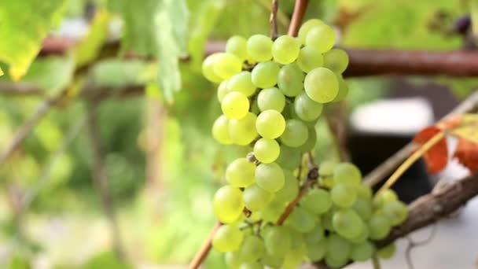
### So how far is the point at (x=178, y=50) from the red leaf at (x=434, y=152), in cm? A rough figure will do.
~14 cm

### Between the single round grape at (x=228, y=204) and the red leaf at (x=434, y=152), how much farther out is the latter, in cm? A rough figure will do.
~8 cm

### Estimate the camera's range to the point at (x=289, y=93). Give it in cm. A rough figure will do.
~36 cm

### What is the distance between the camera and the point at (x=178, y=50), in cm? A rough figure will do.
~43 cm

